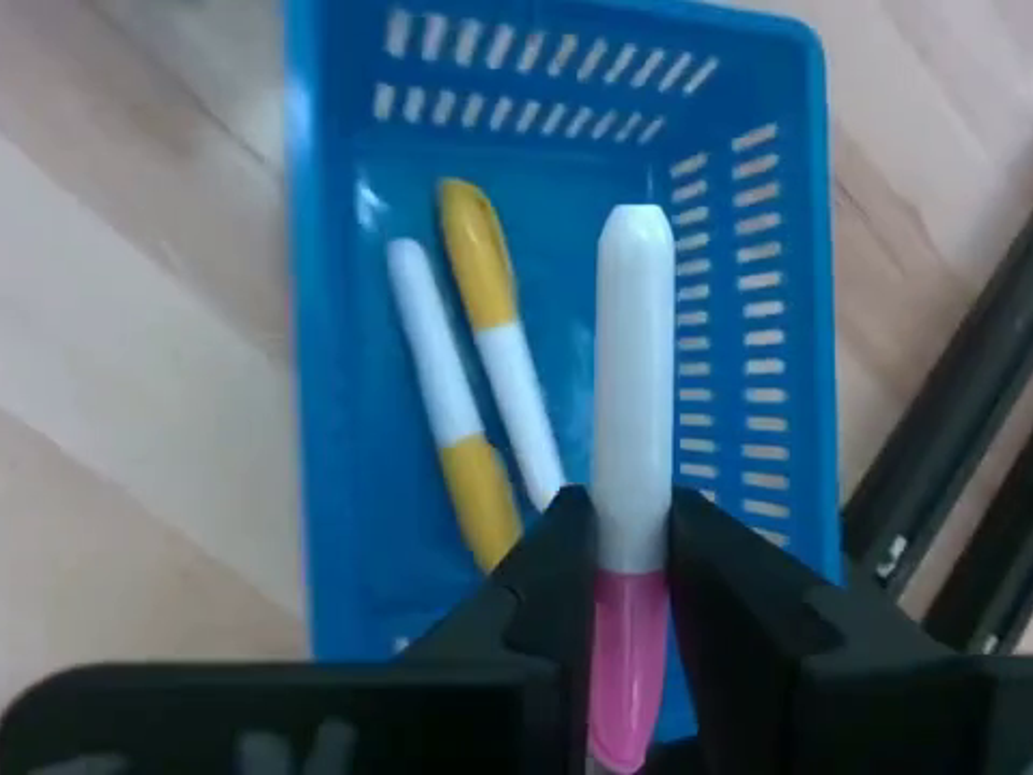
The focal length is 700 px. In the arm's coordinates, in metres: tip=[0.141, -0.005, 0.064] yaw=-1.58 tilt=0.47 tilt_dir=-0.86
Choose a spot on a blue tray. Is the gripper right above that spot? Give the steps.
Blue tray: pixel (586, 104)
Where the gripper would land: (501, 450)
Error right in the picture ≈ 0.020 m
Error up in the picture ≈ 0.087 m
Picture right, in the arm's axes = (cos(yaw), sin(yaw)) = (cos(-1.58), sin(-1.58)) = (-0.009, -1.000)
Picture up, in the arm's axes = (-sin(yaw), cos(yaw)) = (1.000, -0.009)
Move = error right × picture right + error up × picture up = 0.020 × (-0.009, -1.000) + 0.087 × (1.000, -0.009) = (0.087, -0.021) m
Target = tip + move = (0.141, -0.005) + (0.087, -0.021) = (0.228, -0.026) m
Distance to move = √(0.087² + (-0.021)²) = 0.089 m
Lined up (within 0.02 m)? 0.089 ≥ 0.02, so no
